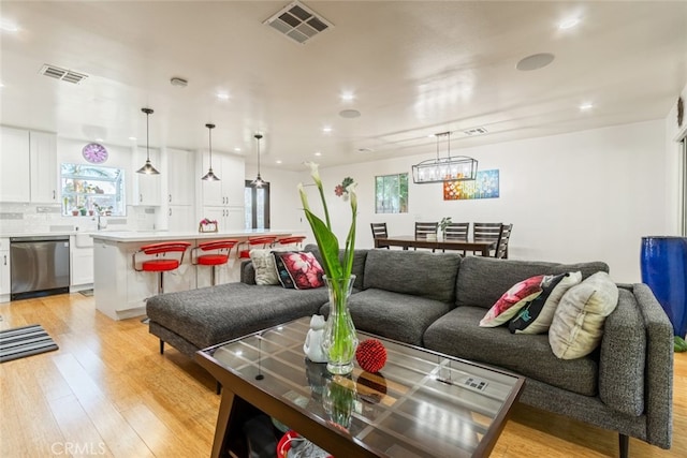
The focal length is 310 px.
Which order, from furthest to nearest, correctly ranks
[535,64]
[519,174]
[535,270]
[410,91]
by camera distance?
[519,174] → [410,91] → [535,64] → [535,270]

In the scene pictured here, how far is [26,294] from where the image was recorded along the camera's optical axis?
15.0 ft

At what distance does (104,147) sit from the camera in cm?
584

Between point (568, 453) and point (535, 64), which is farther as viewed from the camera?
point (535, 64)

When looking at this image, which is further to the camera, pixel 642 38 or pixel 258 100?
pixel 258 100

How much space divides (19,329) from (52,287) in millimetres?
1853

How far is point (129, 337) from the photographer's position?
312cm

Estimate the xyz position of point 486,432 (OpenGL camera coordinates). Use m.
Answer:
(0.45, -0.64, -0.99)

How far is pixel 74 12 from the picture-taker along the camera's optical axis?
209 centimetres

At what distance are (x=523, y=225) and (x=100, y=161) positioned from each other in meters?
7.78

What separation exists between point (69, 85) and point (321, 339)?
3806mm

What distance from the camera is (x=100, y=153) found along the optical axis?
5.78 metres

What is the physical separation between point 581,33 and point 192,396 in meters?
3.79

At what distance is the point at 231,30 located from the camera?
2.30 metres

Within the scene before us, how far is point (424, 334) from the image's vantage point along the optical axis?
6.98 ft

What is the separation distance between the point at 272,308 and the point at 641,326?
2.17 meters

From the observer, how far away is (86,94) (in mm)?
3480

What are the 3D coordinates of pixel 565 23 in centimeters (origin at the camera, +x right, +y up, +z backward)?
(156, 145, -221)

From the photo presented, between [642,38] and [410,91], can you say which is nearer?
[642,38]

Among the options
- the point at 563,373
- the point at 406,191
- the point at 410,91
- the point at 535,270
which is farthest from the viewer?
the point at 406,191

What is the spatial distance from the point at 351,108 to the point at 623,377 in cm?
356

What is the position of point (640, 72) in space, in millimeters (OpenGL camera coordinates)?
(2821, 1490, -2992)

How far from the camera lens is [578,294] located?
1.59 meters
